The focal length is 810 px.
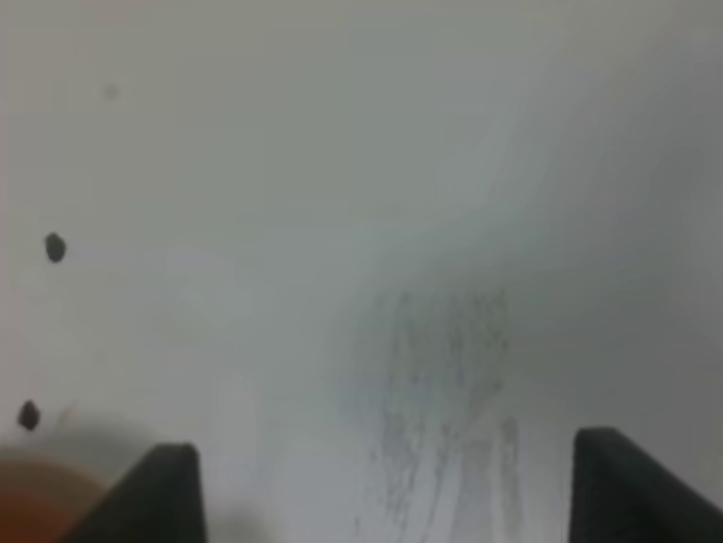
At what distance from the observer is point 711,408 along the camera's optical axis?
0.907 ft

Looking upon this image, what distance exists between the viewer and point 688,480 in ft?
0.880

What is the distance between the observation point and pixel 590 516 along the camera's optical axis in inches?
4.34

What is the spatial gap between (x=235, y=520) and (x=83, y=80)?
0.181 meters

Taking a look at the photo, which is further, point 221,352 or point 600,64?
point 600,64

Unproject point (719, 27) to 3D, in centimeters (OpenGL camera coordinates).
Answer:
(14.4, 9.8, -33.1)

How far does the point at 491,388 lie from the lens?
27.9 centimetres

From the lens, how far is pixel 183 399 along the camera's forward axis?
0.278 m

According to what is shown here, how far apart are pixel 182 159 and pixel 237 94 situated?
3.5cm

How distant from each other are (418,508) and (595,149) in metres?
0.149

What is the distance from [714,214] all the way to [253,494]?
0.192 metres

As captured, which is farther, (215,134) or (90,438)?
(215,134)

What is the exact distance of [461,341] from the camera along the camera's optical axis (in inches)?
11.21

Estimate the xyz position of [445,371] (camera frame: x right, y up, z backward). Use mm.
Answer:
(29, -34, -281)

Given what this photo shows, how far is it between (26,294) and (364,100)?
0.476 ft

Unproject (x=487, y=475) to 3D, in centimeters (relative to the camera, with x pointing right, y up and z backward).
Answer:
(4.1, -6.7, -26.8)

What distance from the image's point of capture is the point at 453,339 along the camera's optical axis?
285mm

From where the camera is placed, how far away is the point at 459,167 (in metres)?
0.309

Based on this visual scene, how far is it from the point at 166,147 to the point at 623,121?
0.577 feet

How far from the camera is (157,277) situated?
29.4 centimetres
